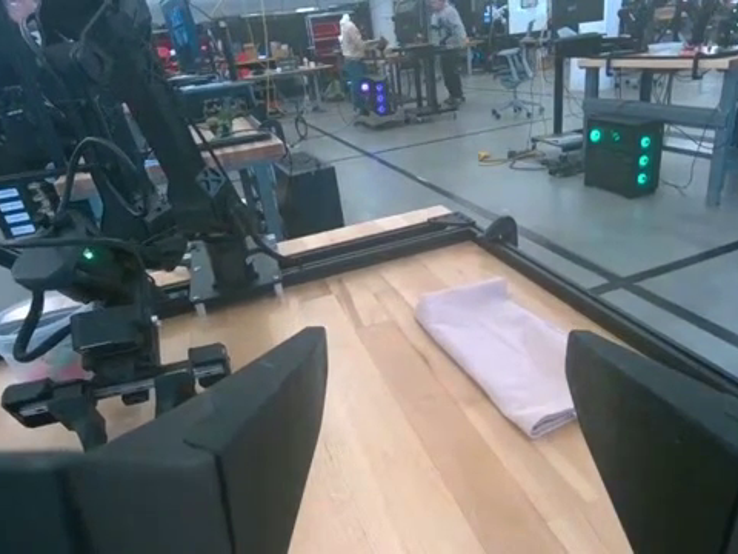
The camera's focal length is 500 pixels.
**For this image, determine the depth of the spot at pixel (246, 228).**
67.5 centimeters

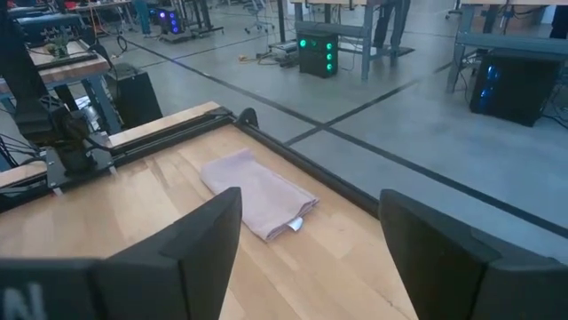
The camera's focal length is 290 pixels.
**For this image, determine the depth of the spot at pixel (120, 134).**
78.5 centimeters

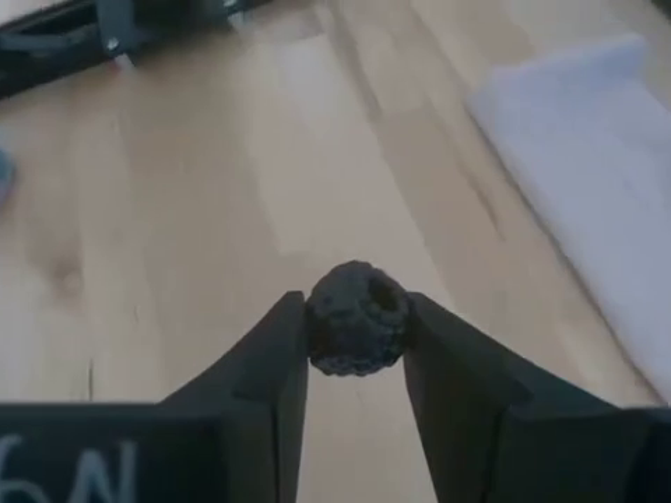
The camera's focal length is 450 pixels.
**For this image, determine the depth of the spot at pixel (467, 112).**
33.0 centimeters

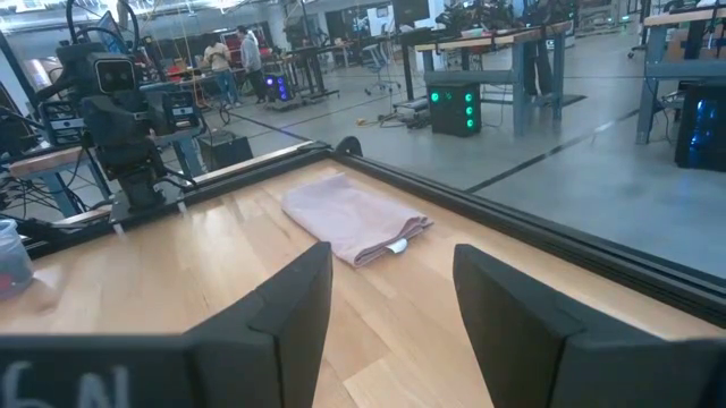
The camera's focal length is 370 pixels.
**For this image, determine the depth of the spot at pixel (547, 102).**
351.3 centimeters

